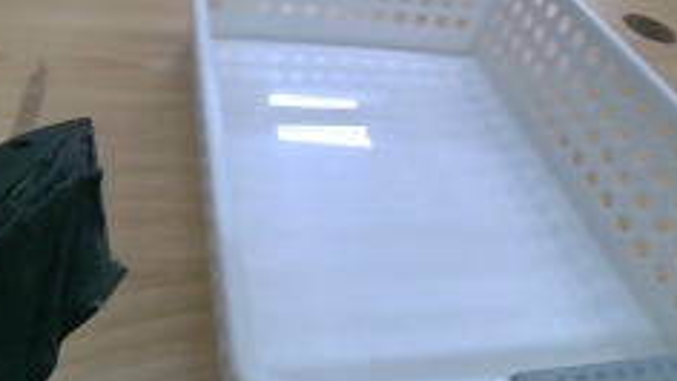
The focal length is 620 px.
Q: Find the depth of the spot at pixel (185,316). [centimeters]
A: 24.1 centimeters
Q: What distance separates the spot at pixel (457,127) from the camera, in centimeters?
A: 36.4 centimeters
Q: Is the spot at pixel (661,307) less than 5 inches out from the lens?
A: nope
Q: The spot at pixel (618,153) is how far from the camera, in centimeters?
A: 30.5 centimeters
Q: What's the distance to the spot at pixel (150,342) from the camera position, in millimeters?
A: 231 millimeters
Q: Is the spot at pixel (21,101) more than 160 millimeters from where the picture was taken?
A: yep
